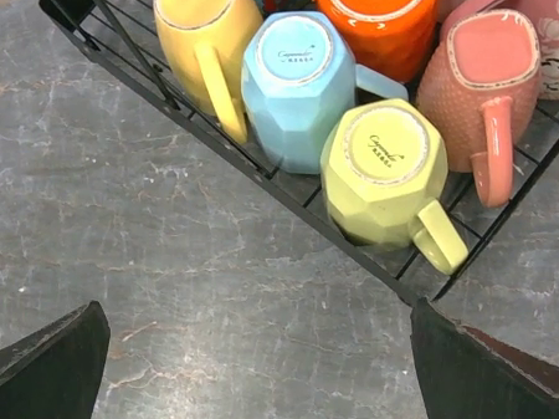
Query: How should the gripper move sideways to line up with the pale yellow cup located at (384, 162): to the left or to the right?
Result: right
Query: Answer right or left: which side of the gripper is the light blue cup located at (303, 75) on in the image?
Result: right
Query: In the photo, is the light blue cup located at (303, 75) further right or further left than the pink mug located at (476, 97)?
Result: left
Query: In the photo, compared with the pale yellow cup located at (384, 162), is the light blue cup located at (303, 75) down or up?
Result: up
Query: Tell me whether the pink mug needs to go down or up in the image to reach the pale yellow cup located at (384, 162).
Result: down
